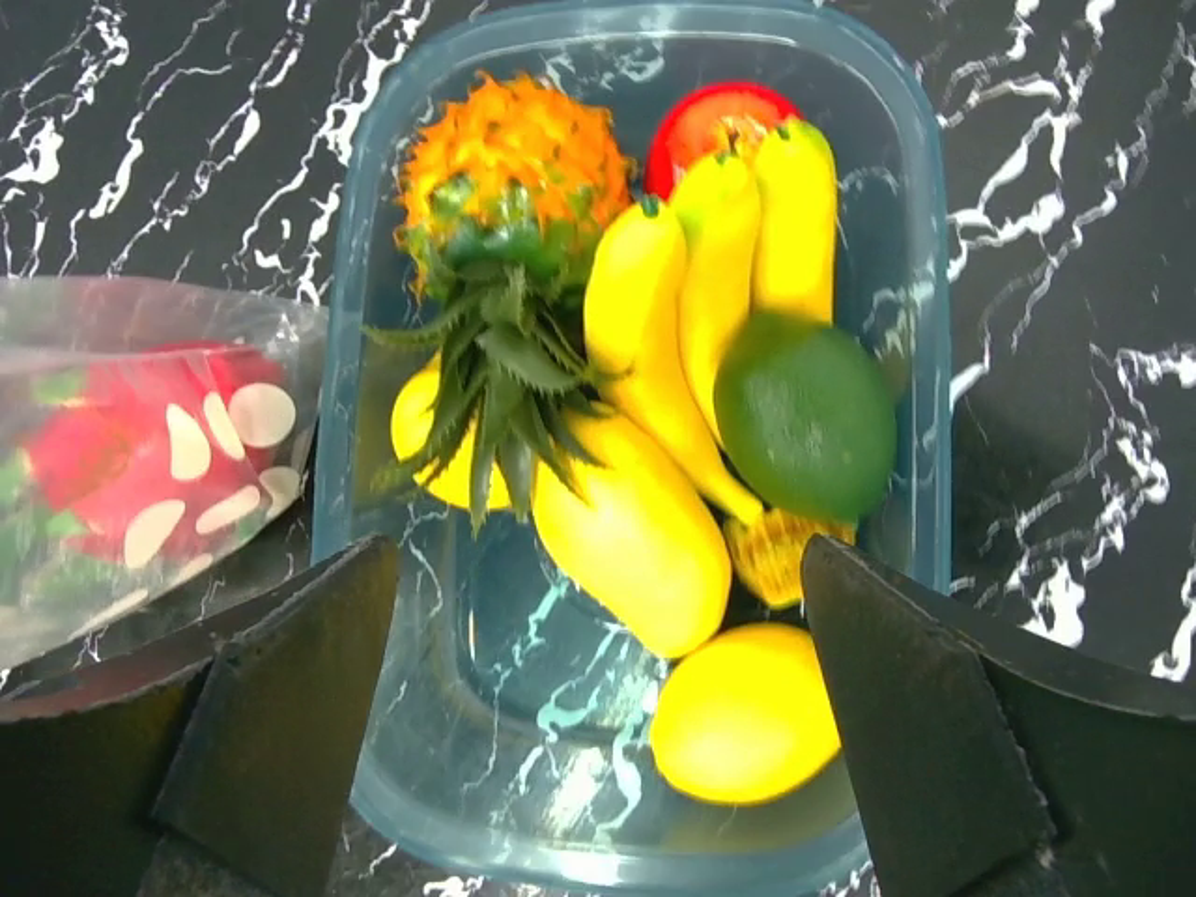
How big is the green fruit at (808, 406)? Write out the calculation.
True span ≈ 7.3 cm
Endpoints: (784, 509), (827, 325)
Apparent span = sqrt((827 - 784)^2 + (509 - 325)^2) = 189 px
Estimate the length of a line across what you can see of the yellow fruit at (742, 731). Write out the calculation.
True span ≈ 6.6 cm
Endpoints: (715, 640), (763, 801)
Apparent span = sqrt((763 - 715)^2 + (801 - 640)^2) = 168 px
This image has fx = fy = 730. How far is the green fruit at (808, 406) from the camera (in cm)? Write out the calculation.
Distance = focal length * true span / apparent span = 730 * 7.3 / 189 = 28.2 cm
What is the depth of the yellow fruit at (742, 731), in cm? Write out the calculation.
Distance = focal length * true span / apparent span = 730 * 6.6 / 168 = 28.7 cm
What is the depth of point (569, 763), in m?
0.363
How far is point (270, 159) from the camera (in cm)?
40.9
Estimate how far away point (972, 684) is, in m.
0.081
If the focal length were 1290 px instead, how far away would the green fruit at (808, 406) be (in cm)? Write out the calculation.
Distance = focal length * true span / apparent span = 1290 * 7.3 / 189 = 49.8 cm
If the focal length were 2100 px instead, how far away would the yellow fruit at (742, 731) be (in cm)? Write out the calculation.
Distance = focal length * true span / apparent span = 2100 * 6.6 / 168 = 82.5 cm
